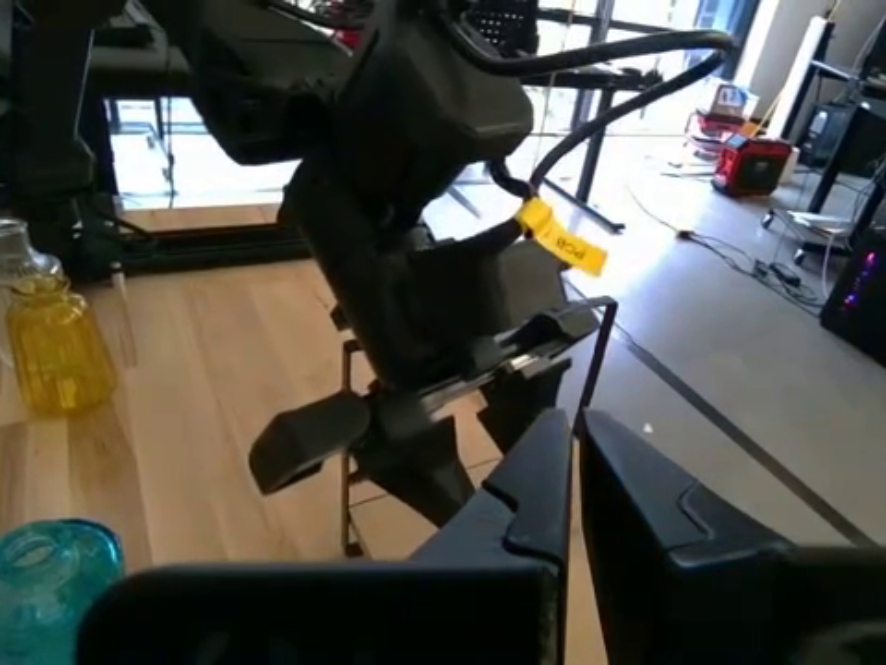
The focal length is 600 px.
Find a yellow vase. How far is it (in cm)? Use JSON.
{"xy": [65, 368], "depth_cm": 47.1}
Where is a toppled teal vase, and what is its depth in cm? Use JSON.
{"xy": [28, 588], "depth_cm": 28.5}
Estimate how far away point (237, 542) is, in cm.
42.1
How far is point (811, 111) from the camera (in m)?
4.410
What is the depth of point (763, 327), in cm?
269.6
